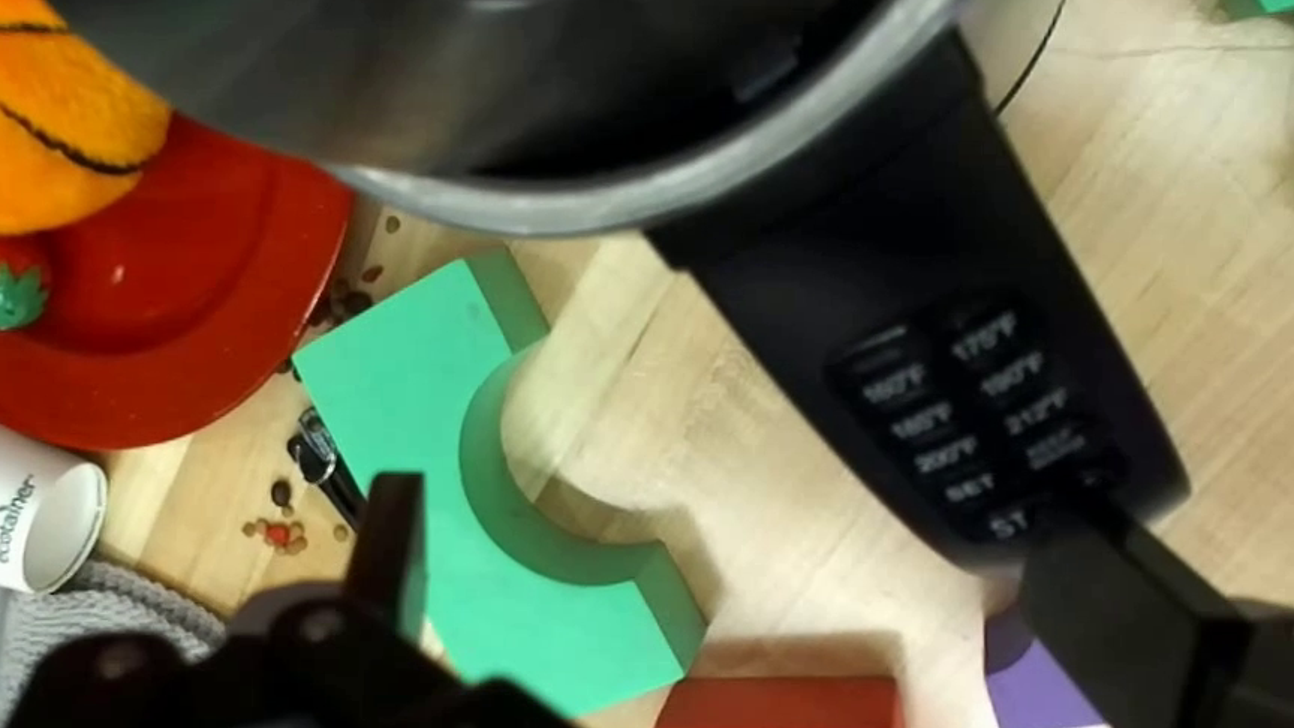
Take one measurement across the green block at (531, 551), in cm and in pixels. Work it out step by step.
Physical size: about 15.2 cm
Edge pixels: (394, 295), (612, 703)
Apparent size = sqrt((612 - 394)^2 + (703 - 295)^2) = 463 px
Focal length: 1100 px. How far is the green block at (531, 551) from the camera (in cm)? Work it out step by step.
Distance from the camera = focal length * physical size / apparent size = 1100 * 15.2 / 463 = 36.1 cm
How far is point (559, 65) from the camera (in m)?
0.119
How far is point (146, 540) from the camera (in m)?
0.464
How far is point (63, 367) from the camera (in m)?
0.438
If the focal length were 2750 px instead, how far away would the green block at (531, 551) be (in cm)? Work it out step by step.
Distance from the camera = focal length * physical size / apparent size = 2750 * 15.2 / 463 = 90.3 cm
